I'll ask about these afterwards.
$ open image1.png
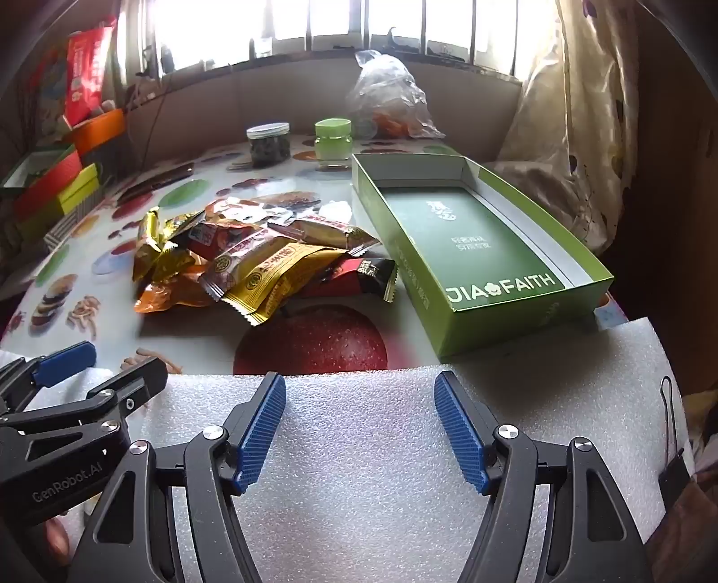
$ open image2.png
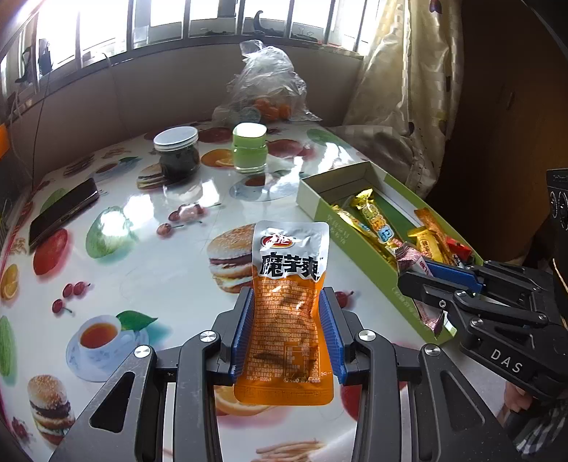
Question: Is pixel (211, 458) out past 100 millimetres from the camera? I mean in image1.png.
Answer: no

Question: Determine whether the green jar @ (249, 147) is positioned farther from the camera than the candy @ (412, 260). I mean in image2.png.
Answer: yes

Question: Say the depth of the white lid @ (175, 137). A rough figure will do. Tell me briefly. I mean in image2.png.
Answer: 279 millimetres, roughly.

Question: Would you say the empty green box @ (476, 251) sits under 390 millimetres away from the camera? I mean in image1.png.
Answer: yes

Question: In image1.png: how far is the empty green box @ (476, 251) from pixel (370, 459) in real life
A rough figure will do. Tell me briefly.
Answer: Looks like 173 millimetres.

